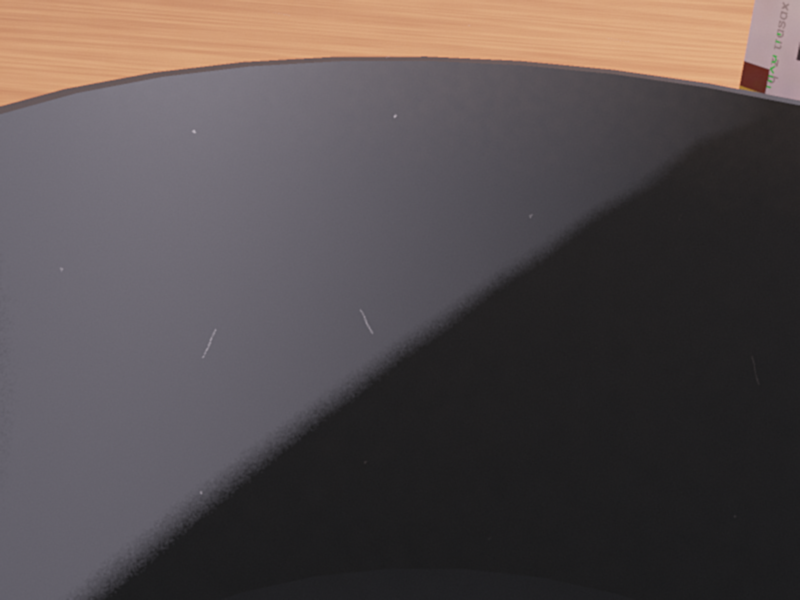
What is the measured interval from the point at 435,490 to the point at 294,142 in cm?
8.4

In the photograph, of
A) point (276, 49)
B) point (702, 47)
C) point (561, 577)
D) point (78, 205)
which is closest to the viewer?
point (78, 205)

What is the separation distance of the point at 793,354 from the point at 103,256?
0.419 feet

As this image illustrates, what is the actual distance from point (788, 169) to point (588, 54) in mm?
463

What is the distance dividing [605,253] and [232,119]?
7.7 centimetres

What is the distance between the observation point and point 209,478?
277 millimetres

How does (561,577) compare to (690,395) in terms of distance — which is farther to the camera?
(561,577)

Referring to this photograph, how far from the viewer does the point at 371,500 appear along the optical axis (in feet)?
0.970

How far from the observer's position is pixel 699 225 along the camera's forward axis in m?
0.266

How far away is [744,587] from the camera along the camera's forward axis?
0.287 m

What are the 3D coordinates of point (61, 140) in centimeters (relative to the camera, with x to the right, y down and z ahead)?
(-5.4, -2.6, 22.7)

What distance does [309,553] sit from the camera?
29.7 cm

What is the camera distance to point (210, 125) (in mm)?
247

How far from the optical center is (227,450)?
0.908ft

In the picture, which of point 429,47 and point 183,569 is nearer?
point 183,569

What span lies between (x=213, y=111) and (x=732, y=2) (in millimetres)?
646

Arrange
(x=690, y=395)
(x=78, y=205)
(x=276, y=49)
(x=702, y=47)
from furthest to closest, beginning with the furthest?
(x=702, y=47), (x=276, y=49), (x=690, y=395), (x=78, y=205)

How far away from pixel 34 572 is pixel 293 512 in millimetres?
58

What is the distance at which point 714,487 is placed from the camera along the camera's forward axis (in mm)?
284

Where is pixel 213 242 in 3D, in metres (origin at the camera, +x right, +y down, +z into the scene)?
(-0.034, -0.010, 0.257)

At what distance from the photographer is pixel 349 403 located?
0.284 metres

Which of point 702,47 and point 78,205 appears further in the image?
point 702,47

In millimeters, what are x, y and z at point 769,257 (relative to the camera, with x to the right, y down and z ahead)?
(68, -8, 263)
